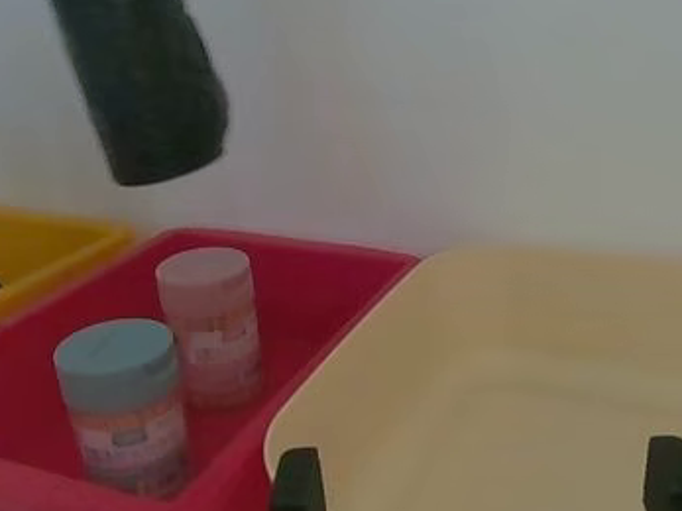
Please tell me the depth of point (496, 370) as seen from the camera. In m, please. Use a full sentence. The distance between the lens and point (496, 370) is 0.458 metres.
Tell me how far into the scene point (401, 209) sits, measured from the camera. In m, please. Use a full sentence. Point (401, 209) is at a depth of 0.472 metres.
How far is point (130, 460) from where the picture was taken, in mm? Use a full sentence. The range from the camera to point (130, 460) is 346 millimetres.
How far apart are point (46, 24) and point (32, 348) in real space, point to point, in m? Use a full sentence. Measured point to point, point (46, 24) and point (32, 348) are 0.220 metres apart.
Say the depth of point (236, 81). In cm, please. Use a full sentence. The range from the camera to point (236, 81) is 48.4 centimetres.
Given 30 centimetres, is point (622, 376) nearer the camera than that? No
